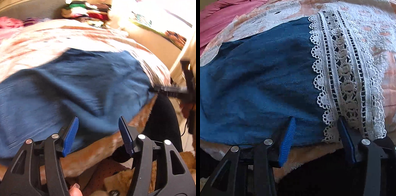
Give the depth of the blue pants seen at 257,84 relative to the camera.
I'd say 5.9 in.
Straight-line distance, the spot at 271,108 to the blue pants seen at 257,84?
Roughly 1.6 in in a straight line.
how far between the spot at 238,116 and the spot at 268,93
Around 2.1 in.
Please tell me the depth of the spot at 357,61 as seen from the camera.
About 4.1 in.
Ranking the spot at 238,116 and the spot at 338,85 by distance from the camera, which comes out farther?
The spot at 238,116.
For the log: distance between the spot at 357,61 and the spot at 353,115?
2.2 in
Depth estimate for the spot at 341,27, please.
I'd estimate 5.0 in.
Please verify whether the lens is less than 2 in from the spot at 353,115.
No
